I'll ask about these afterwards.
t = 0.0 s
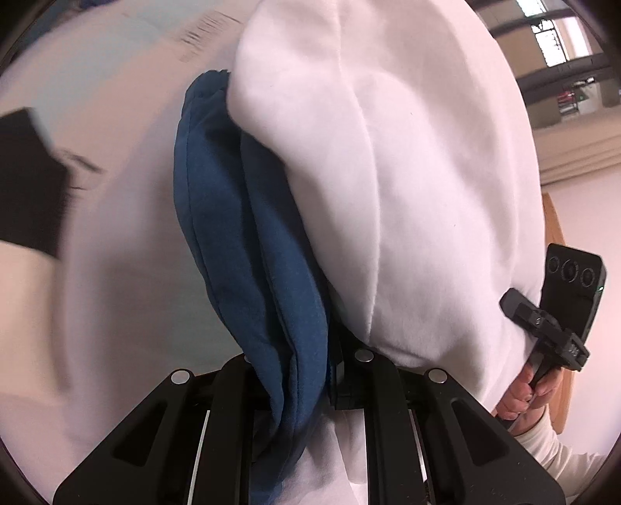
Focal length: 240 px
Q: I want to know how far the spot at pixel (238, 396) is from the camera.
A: 6 centimeters
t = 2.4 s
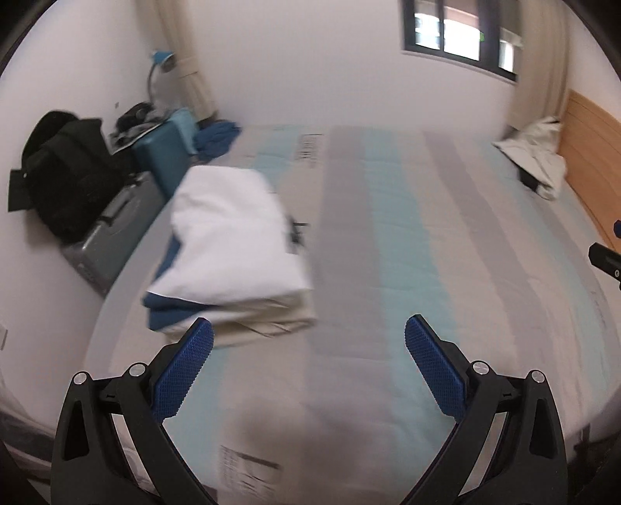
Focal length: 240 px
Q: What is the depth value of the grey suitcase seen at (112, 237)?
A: 59 centimeters
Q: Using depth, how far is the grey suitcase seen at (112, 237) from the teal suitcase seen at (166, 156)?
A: 43 centimeters
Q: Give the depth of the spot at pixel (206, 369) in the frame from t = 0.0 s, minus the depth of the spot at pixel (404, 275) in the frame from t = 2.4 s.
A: -24 centimeters
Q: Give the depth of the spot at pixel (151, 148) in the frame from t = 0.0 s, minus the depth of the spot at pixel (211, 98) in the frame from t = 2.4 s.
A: -70 centimeters
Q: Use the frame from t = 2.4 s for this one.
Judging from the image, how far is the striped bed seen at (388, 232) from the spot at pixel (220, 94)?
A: 109 centimeters
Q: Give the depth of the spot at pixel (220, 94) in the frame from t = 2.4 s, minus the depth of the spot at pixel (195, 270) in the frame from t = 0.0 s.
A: 70 centimeters
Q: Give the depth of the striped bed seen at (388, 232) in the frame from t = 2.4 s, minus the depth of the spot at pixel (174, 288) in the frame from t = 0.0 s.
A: 33 centimeters
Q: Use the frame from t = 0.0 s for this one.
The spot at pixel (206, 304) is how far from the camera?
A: 25 centimeters
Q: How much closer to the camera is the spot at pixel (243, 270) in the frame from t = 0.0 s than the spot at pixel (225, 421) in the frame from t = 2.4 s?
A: 24 centimeters
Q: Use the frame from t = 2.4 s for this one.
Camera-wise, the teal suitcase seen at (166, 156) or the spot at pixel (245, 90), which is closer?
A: the teal suitcase seen at (166, 156)
